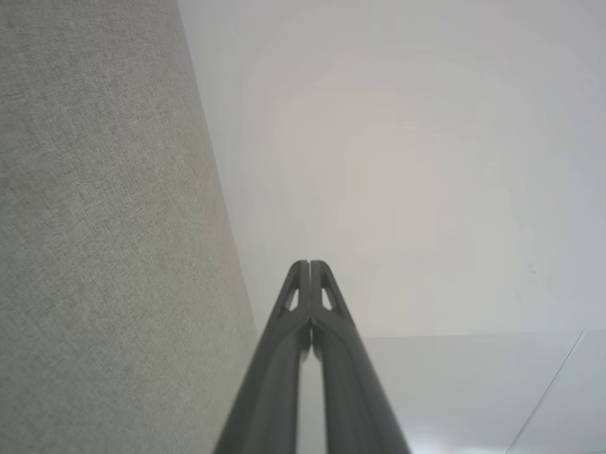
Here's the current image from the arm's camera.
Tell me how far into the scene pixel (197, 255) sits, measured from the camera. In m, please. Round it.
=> That's 0.31 m.
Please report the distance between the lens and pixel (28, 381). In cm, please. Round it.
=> Maybe 14 cm.
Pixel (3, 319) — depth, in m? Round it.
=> The depth is 0.13 m.
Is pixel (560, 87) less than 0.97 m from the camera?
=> Yes
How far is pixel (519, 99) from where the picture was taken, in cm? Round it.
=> Depth: 42 cm.
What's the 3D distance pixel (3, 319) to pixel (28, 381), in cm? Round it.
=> Roughly 3 cm.
